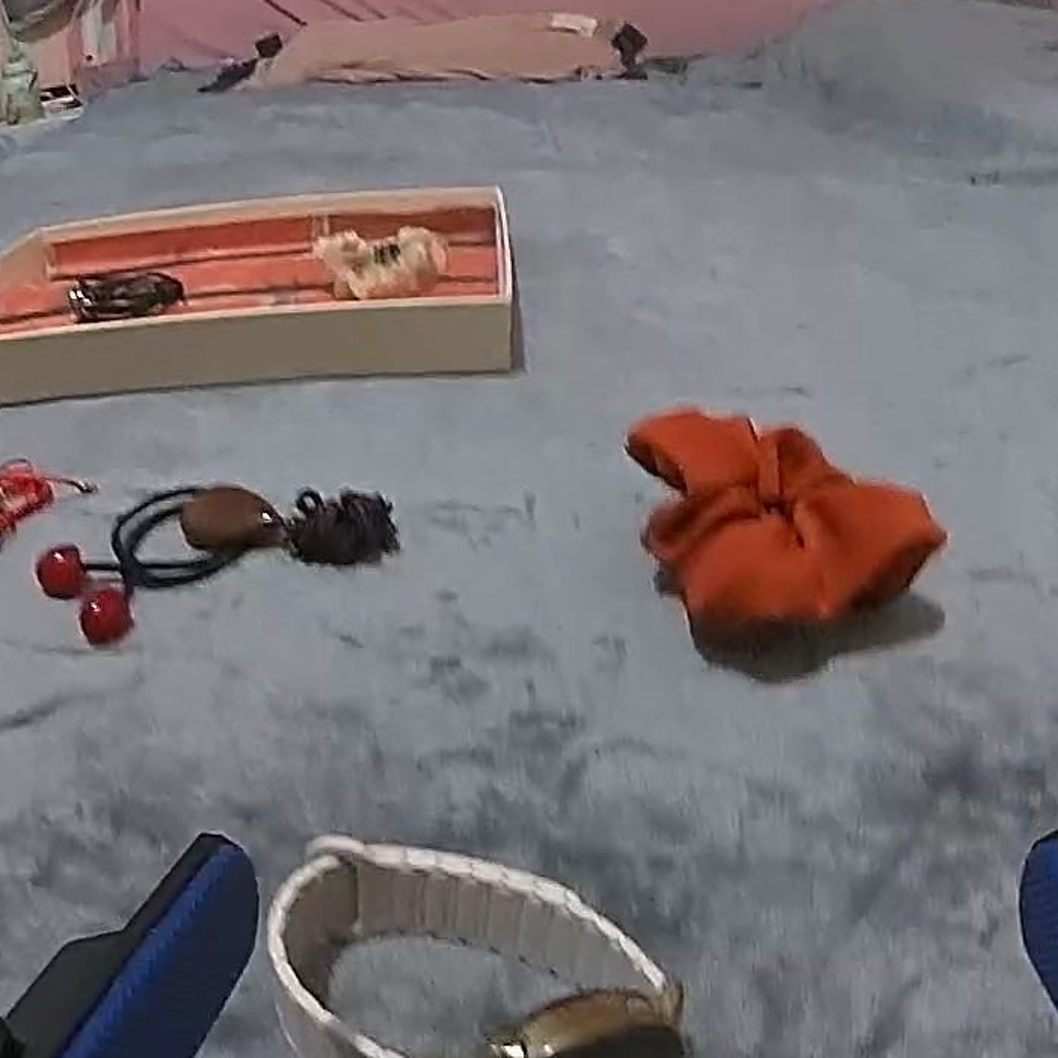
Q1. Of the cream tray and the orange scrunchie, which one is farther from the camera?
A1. The cream tray

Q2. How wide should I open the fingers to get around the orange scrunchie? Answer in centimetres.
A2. 7.2 cm

